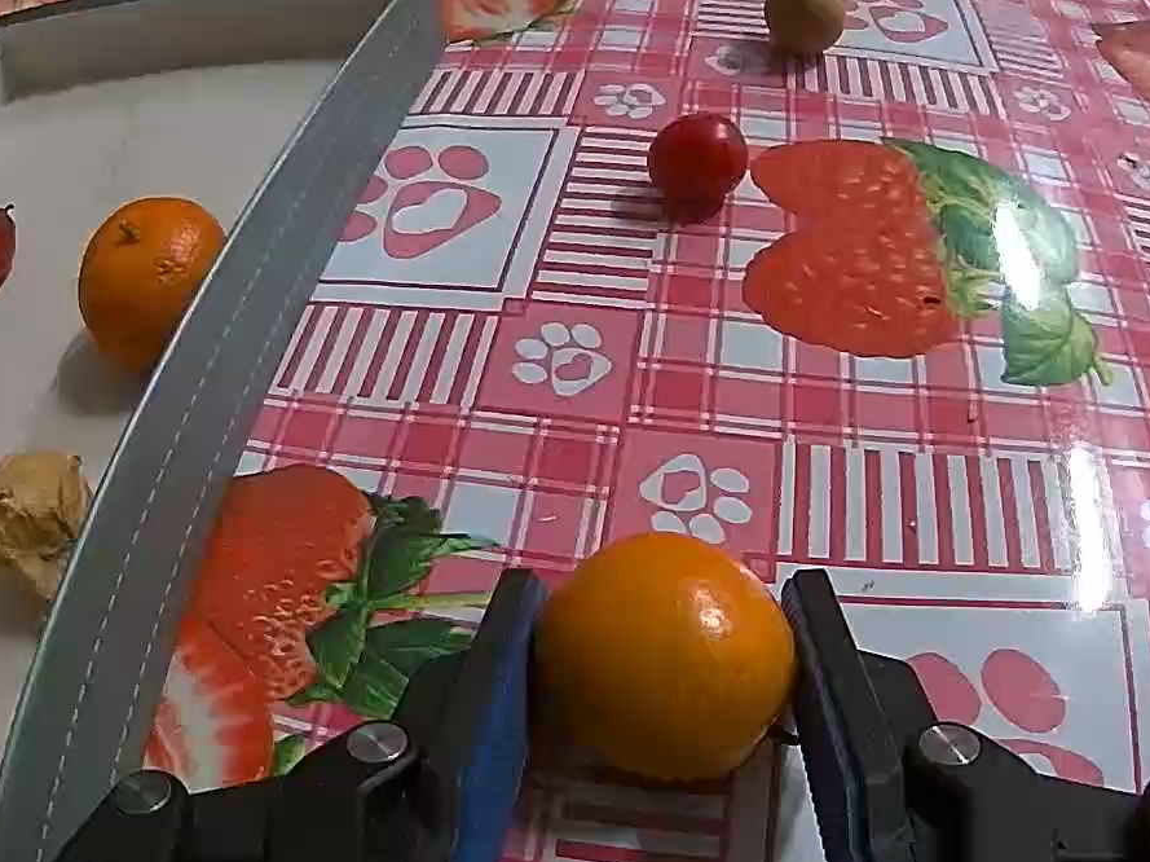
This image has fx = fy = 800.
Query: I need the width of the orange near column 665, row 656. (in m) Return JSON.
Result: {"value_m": 0.034}
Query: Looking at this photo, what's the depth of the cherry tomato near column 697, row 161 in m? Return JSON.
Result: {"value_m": 0.177}
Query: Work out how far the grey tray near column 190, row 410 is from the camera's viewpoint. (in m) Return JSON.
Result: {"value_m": 0.123}
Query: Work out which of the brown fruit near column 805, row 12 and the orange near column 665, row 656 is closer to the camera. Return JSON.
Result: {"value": "orange"}
